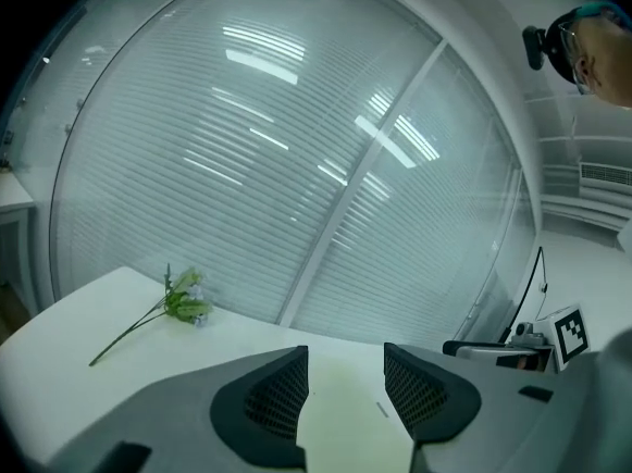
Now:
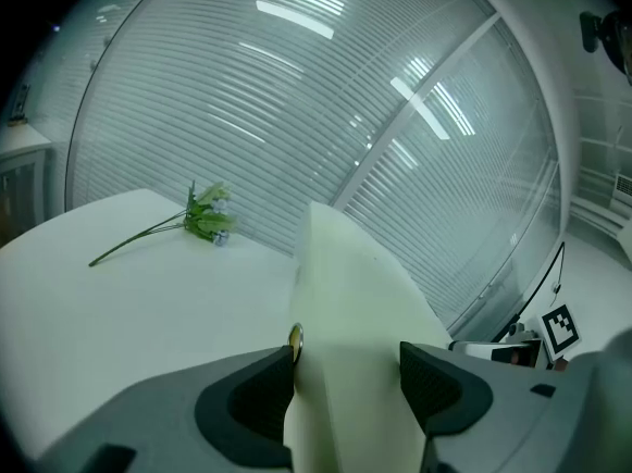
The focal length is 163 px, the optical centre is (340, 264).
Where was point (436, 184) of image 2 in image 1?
[406, 218]
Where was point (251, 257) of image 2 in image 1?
[234, 330]
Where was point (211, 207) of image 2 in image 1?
[187, 293]
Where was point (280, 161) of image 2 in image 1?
[246, 229]
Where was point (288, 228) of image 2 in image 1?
[267, 291]
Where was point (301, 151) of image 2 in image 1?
[266, 217]
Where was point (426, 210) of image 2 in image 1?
[400, 245]
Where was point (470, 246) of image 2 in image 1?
[452, 265]
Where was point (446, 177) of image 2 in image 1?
[414, 209]
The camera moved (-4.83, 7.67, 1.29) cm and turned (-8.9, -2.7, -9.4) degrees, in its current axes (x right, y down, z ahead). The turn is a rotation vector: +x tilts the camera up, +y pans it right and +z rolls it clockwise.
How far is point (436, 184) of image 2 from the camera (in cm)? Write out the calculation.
Match in image 1: (406, 218)
Lens distortion: too large to triangulate
Depth ≈ 48.8 cm
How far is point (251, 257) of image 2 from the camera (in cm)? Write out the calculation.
Match in image 1: (234, 330)
Lens distortion: too large to triangulate
Depth ≈ 34.4 cm
